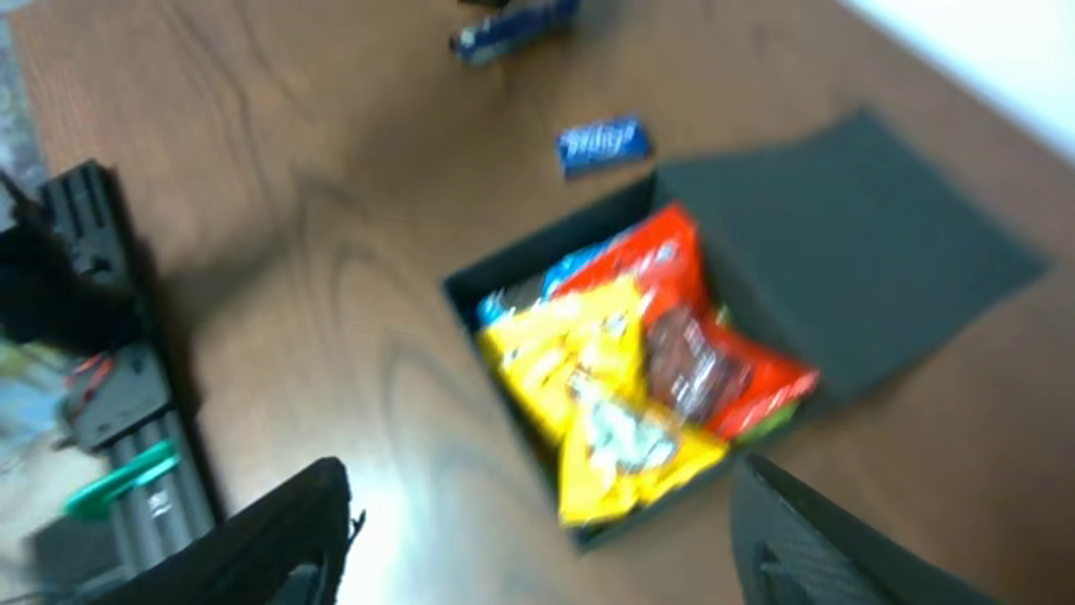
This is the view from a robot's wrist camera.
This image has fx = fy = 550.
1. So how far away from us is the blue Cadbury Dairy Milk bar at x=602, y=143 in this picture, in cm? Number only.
48.2
